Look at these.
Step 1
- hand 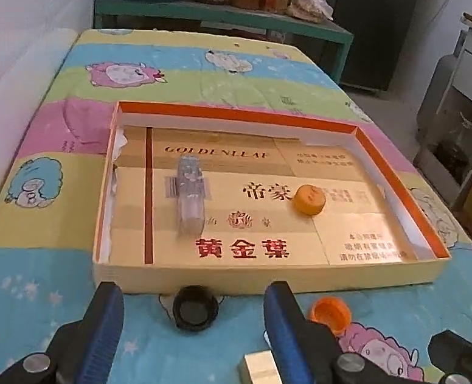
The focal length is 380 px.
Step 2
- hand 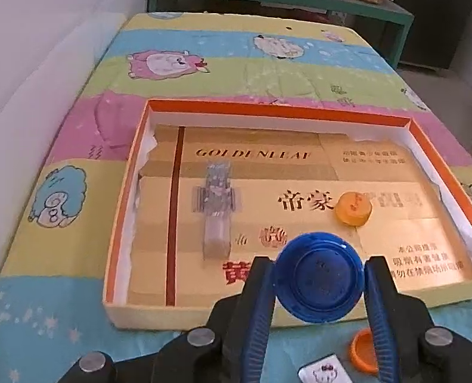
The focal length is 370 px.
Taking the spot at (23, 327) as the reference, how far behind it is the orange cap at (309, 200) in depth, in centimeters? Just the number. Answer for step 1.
14.4
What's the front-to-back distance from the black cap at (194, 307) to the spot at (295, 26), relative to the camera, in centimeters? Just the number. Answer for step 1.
82.8
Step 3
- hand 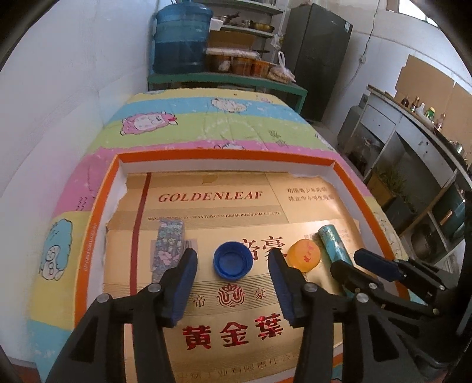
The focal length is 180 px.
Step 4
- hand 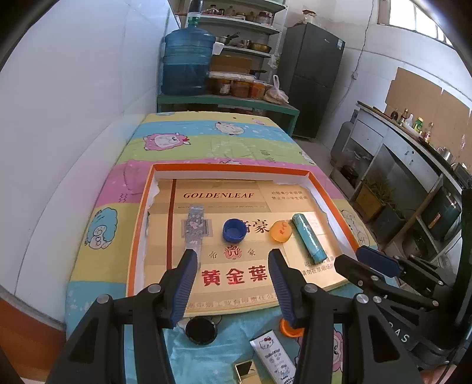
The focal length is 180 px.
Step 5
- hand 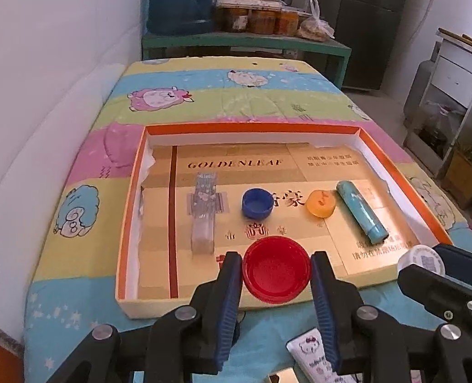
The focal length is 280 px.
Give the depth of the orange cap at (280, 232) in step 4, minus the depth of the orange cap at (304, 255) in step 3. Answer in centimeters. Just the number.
9.1
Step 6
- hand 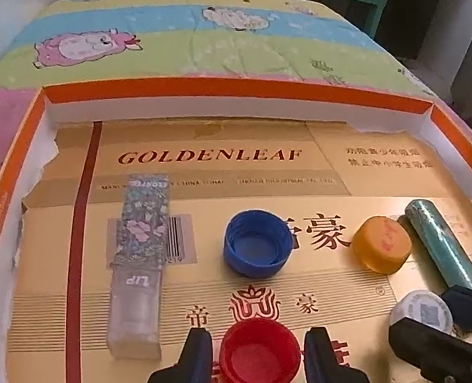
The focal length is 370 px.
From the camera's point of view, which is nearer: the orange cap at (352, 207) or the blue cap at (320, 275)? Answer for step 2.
blue cap
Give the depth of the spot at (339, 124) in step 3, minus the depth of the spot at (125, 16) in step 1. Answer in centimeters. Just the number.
71.6
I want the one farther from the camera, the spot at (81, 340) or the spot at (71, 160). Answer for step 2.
spot at (71, 160)
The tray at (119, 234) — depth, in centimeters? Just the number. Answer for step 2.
24.4
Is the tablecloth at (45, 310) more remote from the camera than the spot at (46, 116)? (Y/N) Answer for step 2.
N
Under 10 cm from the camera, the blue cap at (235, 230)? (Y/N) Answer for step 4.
N
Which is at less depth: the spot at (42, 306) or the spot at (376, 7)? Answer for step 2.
spot at (42, 306)
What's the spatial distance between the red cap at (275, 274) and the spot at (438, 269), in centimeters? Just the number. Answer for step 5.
9.8
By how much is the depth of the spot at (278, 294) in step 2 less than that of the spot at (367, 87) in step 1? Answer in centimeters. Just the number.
217.3
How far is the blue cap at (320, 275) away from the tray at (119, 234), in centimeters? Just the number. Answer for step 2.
16.5
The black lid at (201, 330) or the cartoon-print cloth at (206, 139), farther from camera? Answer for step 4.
cartoon-print cloth
